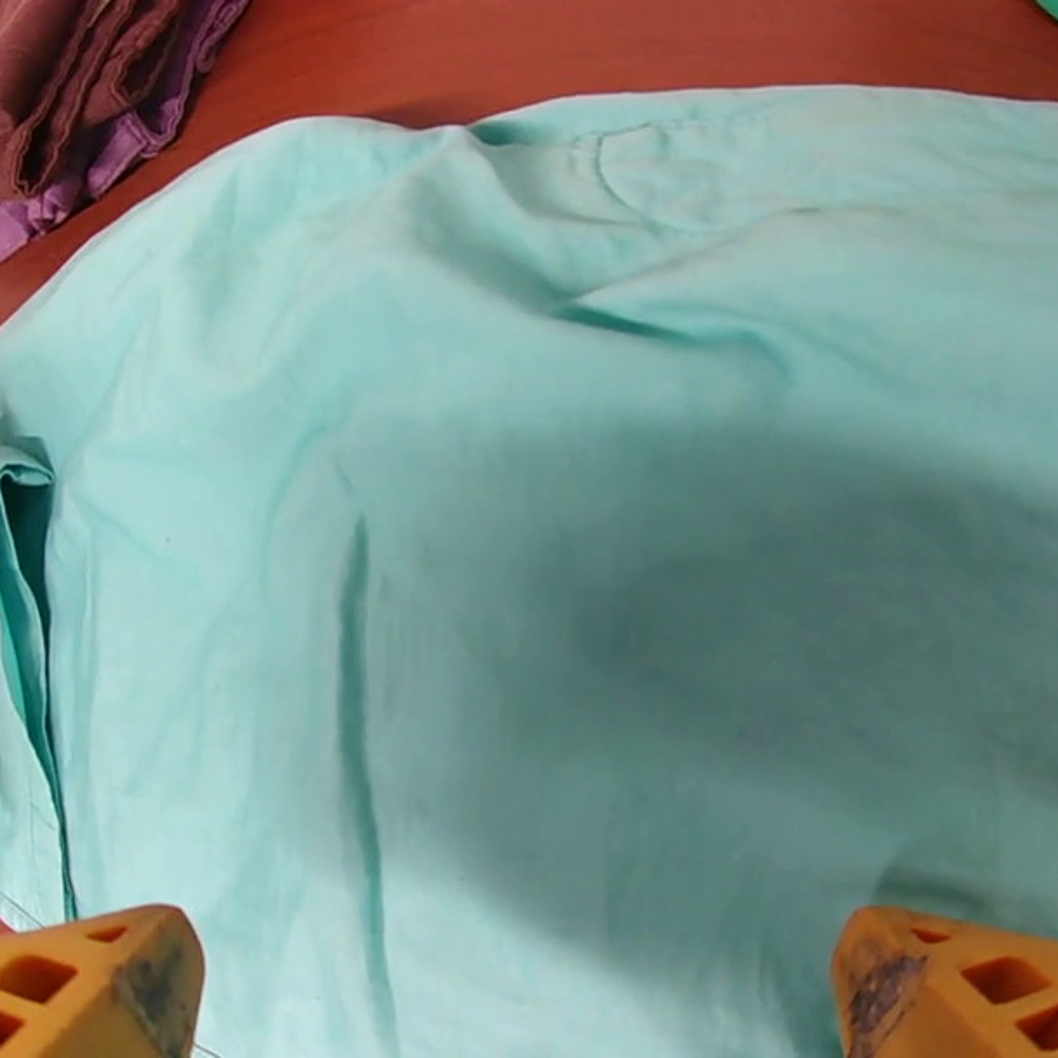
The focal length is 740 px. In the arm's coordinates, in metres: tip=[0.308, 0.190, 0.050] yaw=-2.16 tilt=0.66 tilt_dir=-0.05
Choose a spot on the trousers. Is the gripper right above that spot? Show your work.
Trousers: pixel (637, 524)
Where the gripper would land: (607, 883)
Gap right in the picture ≈ 0.005 m
Gap up in the picture ≈ 0.059 m
Picture right, in the arm's axes = (cos(yaw), sin(yaw)) = (cos(-2.16), sin(-2.16)) = (-0.556, -0.831)
Picture up, in the arm's axes = (-sin(yaw), cos(yaw)) = (0.831, -0.556)
Move = gap right × picture right + gap up × picture up = 0.005 × (-0.556, -0.831) + 0.059 × (0.831, -0.556) = (0.046, -0.037) m
New position = tip + move = (0.308, 0.190) + (0.046, -0.037) = (0.354, 0.153) m
Length of the move = √(0.046² + (-0.037)²) = 0.059 m
Lined up (within 0.02 m)? 0.059 ≥ 0.02, so no
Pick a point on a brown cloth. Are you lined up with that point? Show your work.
Brown cloth: pixel (44, 105)
Where the gripper would land: (607, 883)
Gap right in the picture ≈ -0.159 m
Gap up in the picture ≈ 0.203 m
Picture right, in the arm's axes = (cos(yaw), sin(yaw)) = (cos(-2.16), sin(-2.16)) = (-0.556, -0.831)
Picture up, in the arm's axes = (-sin(yaw), cos(yaw)) = (0.831, -0.556)
Move = gap right × picture right + gap up × picture up = -0.159 × (-0.556, -0.831) + 0.203 × (0.831, -0.556) = (0.257, 0.019) m
New position = tip + move = (0.308, 0.190) + (0.257, 0.019) = (0.565, 0.209) m
Length of the move = √(0.257² + 0.019²) = 0.258 m
Lined up (within 0.02 m)? 0.258 ≥ 0.02, so no
